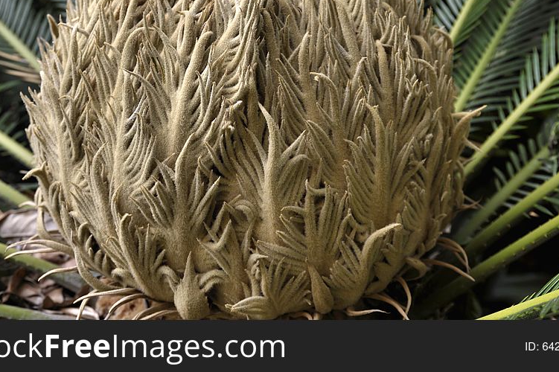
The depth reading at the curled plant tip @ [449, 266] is 80.2 cm.
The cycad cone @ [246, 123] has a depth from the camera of 73.1 cm.
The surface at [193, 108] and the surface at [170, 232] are 8.7 cm apart.
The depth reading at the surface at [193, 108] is 72.8 cm.
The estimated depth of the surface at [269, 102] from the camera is 73.2 cm.
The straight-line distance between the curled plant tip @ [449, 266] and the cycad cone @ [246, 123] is 19.9 cm.
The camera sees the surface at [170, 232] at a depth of 73.4 cm.
